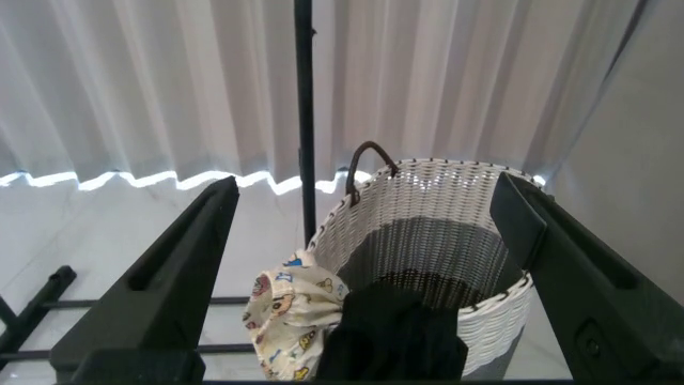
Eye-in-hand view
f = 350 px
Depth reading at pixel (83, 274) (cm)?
99.3cm

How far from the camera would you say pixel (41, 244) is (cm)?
107.8cm

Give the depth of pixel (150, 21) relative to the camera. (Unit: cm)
105.8cm

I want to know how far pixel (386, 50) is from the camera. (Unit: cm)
116.6cm

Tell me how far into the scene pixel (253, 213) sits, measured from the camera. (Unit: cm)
124.8cm

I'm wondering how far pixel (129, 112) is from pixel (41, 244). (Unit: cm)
51.0cm

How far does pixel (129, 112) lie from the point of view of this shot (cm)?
121.2cm

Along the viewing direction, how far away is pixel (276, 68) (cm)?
116.4cm

